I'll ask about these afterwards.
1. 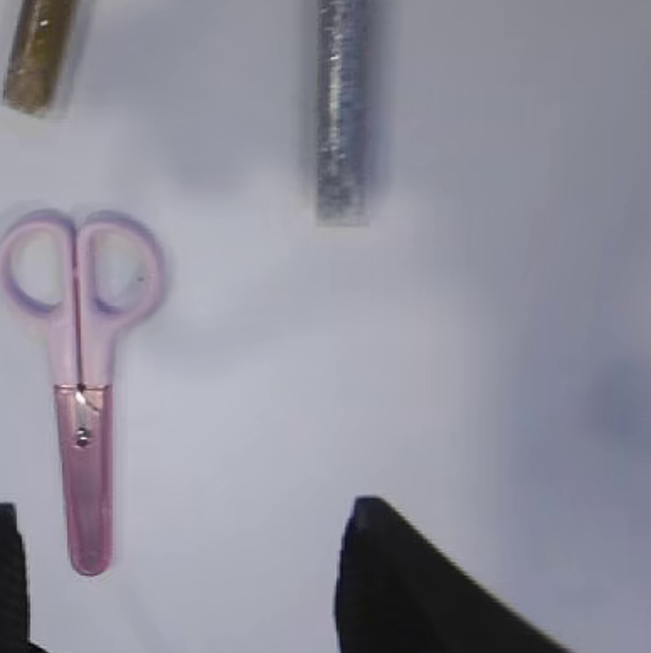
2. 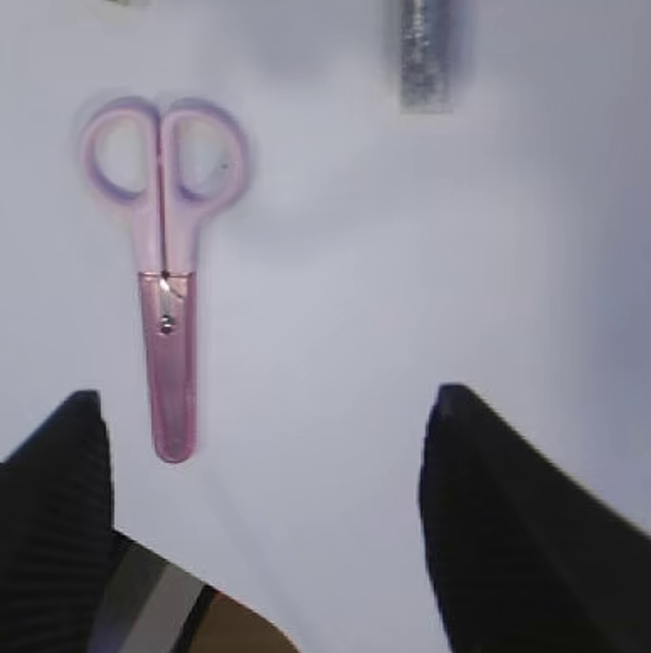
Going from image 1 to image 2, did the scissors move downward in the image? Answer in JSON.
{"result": "no"}

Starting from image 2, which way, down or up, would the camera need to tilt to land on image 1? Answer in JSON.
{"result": "up"}

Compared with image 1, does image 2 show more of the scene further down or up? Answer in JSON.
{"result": "down"}

